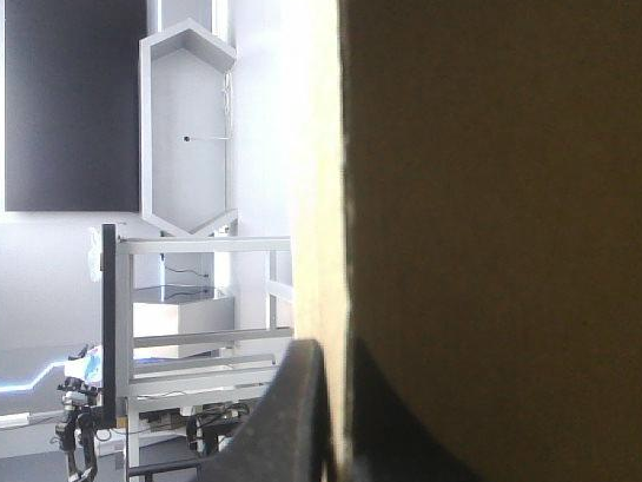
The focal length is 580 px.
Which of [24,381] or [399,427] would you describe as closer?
[399,427]

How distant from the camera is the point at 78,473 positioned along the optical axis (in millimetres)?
3063

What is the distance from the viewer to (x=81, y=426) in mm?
2910

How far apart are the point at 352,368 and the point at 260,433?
0.85 inches

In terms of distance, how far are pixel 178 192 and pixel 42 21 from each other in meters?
1.17

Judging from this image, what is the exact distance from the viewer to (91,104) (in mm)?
3215

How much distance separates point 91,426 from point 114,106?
169.3cm

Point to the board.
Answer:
(515, 208)

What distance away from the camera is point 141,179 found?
11.039 feet

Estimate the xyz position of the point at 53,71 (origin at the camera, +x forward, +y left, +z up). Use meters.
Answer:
(3.133, 1.433, 0.912)

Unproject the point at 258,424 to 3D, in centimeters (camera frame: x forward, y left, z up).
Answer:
(8.5, 0.9, -2.6)

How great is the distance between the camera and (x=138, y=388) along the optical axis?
291.2 centimetres

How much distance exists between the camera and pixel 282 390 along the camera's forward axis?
9.4cm

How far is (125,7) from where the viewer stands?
3.17m

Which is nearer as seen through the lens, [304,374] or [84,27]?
[304,374]

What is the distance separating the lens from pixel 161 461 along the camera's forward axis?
2905mm

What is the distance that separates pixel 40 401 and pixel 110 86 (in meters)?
1.90
